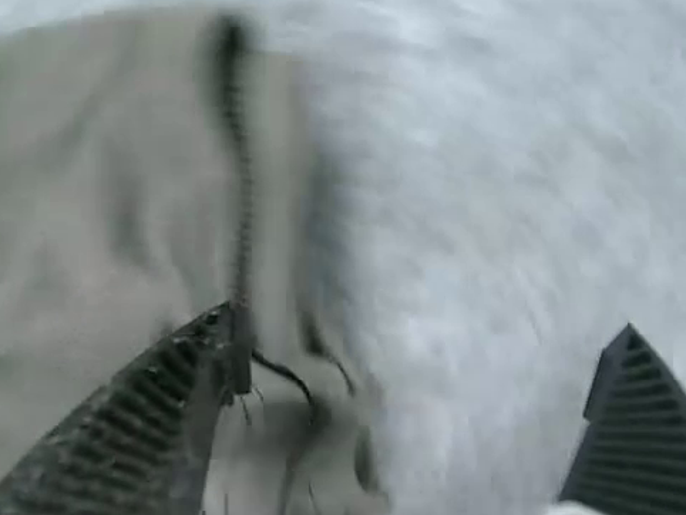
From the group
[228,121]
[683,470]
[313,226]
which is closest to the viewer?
[683,470]

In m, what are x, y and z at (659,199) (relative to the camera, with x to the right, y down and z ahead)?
(0.088, -0.016, 0.187)

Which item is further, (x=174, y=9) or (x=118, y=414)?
(x=174, y=9)

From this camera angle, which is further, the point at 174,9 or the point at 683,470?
the point at 174,9

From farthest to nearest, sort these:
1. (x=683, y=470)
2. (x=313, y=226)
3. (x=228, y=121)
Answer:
(x=313, y=226) → (x=228, y=121) → (x=683, y=470)

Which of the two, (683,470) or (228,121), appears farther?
(228,121)

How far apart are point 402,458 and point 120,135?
0.12 meters

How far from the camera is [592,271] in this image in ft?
0.62

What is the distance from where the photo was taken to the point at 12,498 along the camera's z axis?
0.07m

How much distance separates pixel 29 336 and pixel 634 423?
0.414 ft

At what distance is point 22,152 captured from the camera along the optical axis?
5.58 inches

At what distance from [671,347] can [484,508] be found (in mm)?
73

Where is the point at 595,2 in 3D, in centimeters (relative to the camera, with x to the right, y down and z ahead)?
(6.6, -6.7, 17.4)

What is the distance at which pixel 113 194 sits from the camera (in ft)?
0.47

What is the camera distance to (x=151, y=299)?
14.8cm

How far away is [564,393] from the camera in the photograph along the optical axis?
19.7cm

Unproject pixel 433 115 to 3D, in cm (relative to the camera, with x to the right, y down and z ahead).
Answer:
(2.4, -3.8, 17.5)

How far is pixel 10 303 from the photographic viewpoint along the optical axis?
0.482ft

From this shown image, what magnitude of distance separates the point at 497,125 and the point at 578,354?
0.07 meters

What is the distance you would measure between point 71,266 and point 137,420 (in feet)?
0.24

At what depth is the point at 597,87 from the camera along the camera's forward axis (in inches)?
7.02

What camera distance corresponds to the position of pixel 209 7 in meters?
0.16

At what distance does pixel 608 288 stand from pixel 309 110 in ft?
0.33
